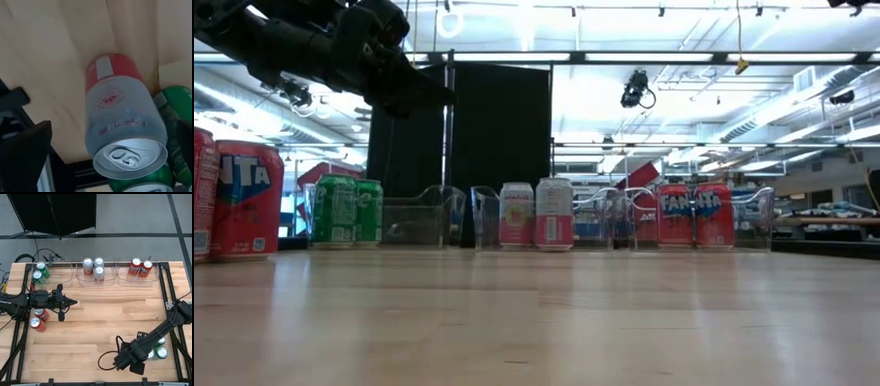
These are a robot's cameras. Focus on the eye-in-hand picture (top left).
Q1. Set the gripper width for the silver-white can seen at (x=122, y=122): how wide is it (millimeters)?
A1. 58

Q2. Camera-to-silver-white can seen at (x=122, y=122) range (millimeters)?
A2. 117

